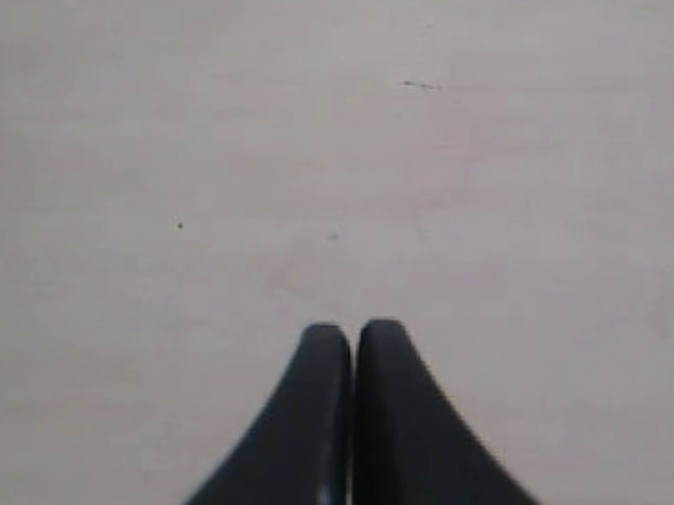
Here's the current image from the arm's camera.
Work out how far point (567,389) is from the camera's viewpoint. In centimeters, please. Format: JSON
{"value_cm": 32.2}

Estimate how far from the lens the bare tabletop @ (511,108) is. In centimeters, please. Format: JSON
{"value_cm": 44.7}

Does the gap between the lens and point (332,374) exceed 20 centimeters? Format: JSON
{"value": false}

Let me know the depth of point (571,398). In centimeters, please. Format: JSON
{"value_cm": 31.9}

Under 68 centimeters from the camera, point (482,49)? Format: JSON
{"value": true}

